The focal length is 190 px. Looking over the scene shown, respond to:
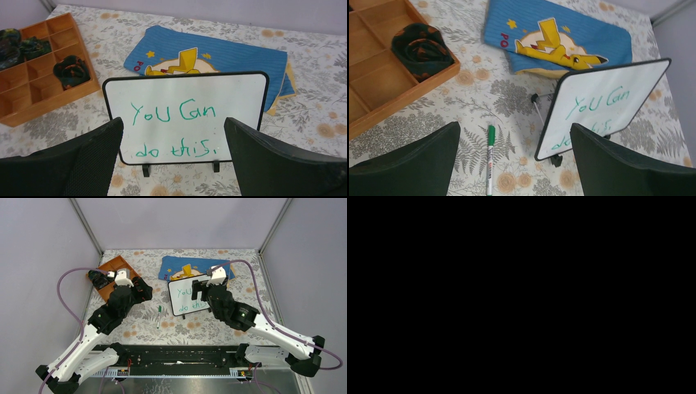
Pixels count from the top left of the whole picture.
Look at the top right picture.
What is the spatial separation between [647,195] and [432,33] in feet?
1.242

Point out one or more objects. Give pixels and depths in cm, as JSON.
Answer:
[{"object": "pen", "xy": [490, 162], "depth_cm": 38.0}]

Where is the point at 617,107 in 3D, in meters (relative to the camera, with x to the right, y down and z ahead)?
(0.205, 0.022, 0.421)

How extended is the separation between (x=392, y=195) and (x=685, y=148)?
0.830m

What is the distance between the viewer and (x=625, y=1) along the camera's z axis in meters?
0.739

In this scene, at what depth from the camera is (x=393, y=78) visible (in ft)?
1.185

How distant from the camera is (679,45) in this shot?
0.748 metres

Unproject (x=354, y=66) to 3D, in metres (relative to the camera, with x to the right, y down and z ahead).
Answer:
(-0.276, -0.051, 0.313)

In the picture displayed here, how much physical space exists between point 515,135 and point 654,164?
0.363m

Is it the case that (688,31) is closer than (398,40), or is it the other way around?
(398,40)

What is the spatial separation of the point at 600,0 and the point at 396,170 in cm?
81.7

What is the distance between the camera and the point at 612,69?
1.063ft

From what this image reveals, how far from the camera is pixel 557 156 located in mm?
416

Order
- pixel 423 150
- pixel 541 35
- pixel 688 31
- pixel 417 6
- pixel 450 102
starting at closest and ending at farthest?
pixel 423 150 → pixel 450 102 → pixel 417 6 → pixel 541 35 → pixel 688 31

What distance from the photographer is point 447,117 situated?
1.258 ft

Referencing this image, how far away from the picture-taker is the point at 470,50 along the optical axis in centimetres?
44.7

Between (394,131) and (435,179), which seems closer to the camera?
(435,179)

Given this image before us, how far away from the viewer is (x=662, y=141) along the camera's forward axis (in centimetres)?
60.9
